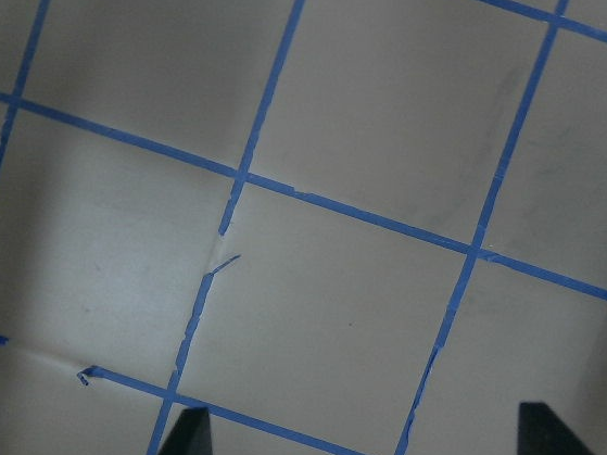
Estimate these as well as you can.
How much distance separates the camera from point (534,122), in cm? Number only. 48.9
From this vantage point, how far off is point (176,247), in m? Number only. 0.522
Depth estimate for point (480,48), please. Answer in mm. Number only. 488
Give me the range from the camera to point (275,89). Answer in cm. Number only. 50.5
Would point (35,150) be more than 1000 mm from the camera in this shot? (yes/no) no
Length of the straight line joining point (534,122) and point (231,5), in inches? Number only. 12.7
